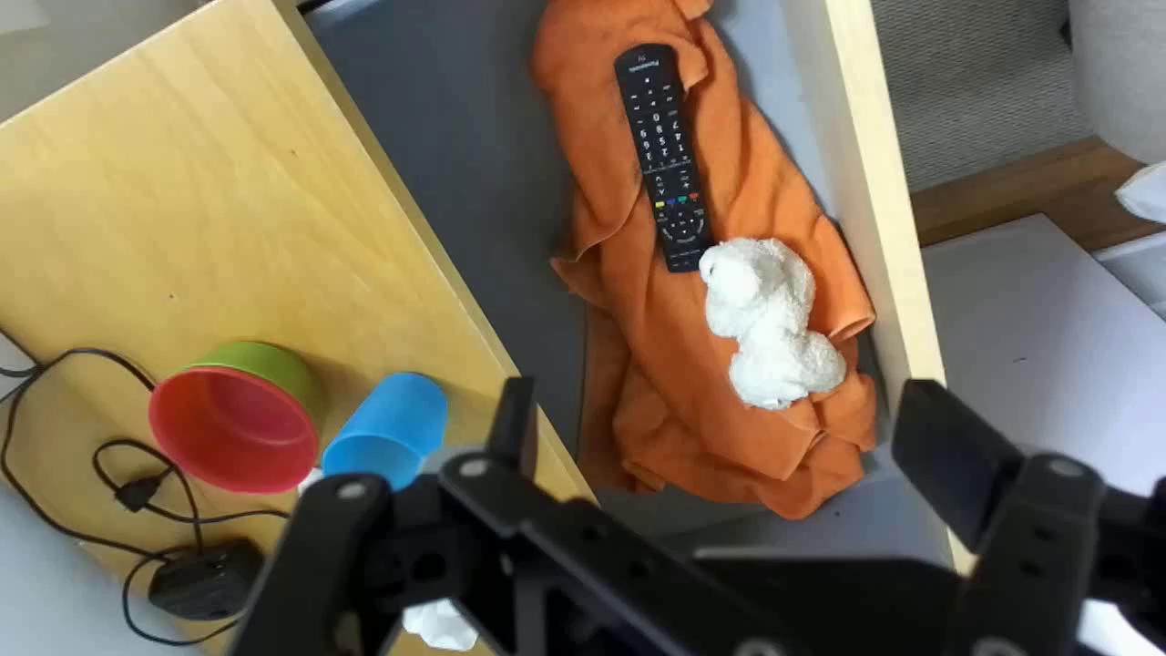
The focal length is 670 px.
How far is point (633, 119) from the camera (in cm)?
58.7
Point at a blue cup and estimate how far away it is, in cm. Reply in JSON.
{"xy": [383, 445], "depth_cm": 45.1}
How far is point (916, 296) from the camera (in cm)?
50.4
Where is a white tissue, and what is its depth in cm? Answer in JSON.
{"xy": [787, 365], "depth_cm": 61.1}
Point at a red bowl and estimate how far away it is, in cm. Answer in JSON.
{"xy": [232, 426], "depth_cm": 53.3}
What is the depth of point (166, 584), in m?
0.611
